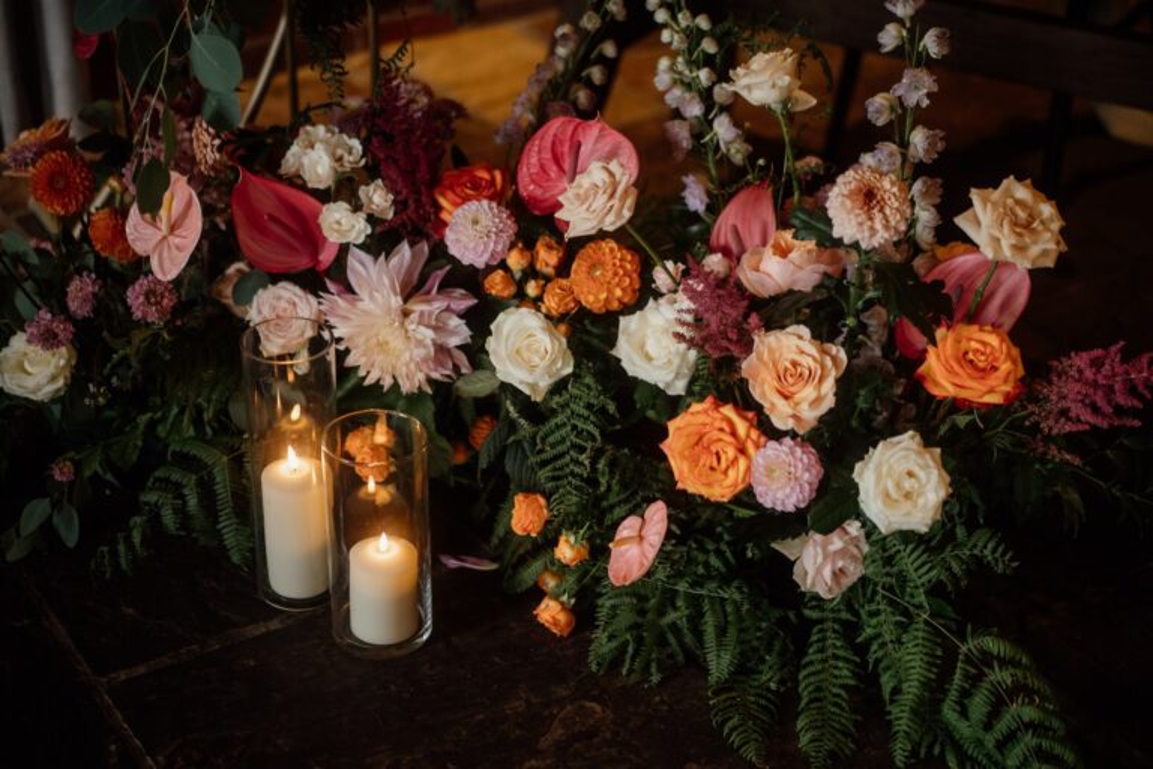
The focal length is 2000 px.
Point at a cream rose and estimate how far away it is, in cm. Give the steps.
Pixel: (1014, 224)
Endpoints: (969, 197), (1065, 247)
Size in pixels = √((1065 − 969)² + (247 − 197)²) = 108 px
True size ≈ 8.6 cm
Distance from the camera = focal length × true size / size in pixels = 2000 × 8.6 / 108 = 159.3 cm
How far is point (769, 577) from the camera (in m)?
1.757
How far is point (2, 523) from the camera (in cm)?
185.2
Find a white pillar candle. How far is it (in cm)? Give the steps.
Pixel: (295, 527)
Endpoints: (290, 446), (301, 598)
Size in pixels = √((301 − 290)² + (598 − 446)²) = 152 px
True size ≈ 13.1 cm
Distance from the camera = focal length × true size / size in pixels = 2000 × 13.1 / 152 = 172.4 cm
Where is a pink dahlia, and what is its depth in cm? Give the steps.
Pixel: (400, 320)
Endpoints: (349, 251), (452, 376)
Size in pixels = √((452 − 349)² + (376 − 251)²) = 162 px
True size ≈ 14.1 cm
Distance from the camera = focal length × true size / size in pixels = 2000 × 14.1 / 162 = 174.1 cm
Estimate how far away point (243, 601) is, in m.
1.771
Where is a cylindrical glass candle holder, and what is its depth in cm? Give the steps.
Pixel: (289, 457)
Endpoints: (285, 319), (292, 607)
Size in pixels = √((292 − 285)² + (607 − 319)²) = 288 px
True size ≈ 24.8 cm
Distance from the camera = focal length × true size / size in pixels = 2000 × 24.8 / 288 = 172.2 cm
